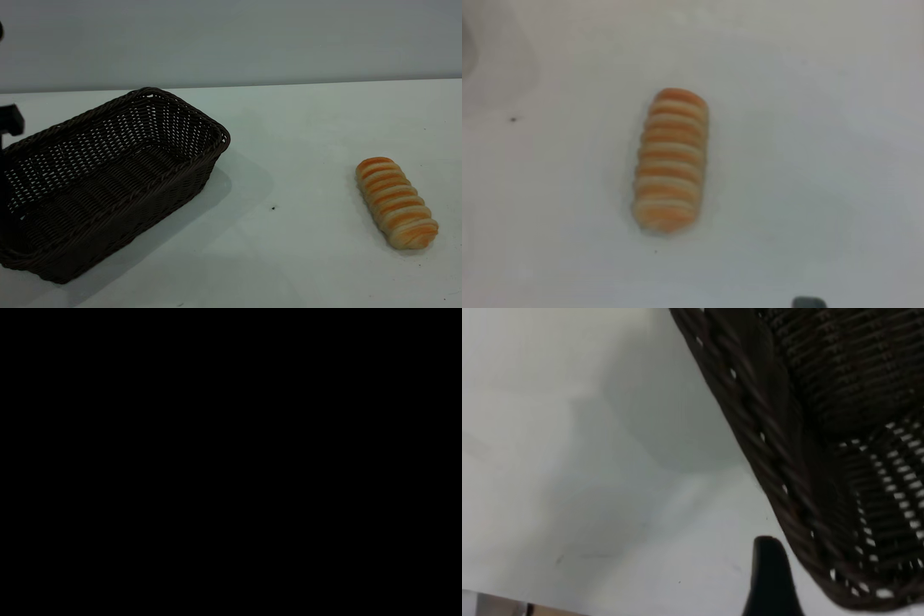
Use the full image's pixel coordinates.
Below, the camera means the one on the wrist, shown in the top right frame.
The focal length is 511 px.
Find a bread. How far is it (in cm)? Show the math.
Pixel: (671, 161)
Edge pixels: (662, 233), (681, 88)
Size in pixels = √((681 - 662)² + (233 - 88)²) = 146 px
True size ≈ 14.2 cm
Distance from the camera = focal length × true size / size in pixels = 511 × 14.2 / 146 = 49.7 cm
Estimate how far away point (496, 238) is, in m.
0.445
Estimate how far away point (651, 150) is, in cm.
46.2
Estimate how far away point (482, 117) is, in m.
0.490
